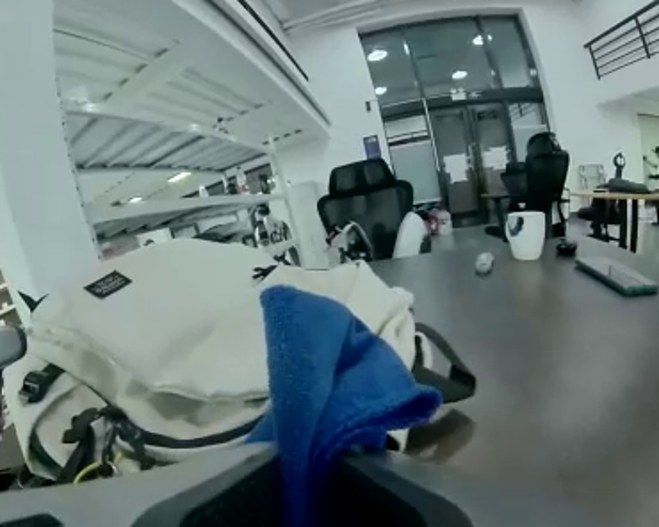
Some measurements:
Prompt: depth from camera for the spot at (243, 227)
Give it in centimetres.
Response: About 193.4 centimetres

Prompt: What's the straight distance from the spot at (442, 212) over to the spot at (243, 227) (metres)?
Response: About 4.246 metres

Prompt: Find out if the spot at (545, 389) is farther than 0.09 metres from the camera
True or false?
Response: True

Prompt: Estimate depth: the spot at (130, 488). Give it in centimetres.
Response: About 4.6 centimetres

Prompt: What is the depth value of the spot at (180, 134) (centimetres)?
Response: About 136.4 centimetres

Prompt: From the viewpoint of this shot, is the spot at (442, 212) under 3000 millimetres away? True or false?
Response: False

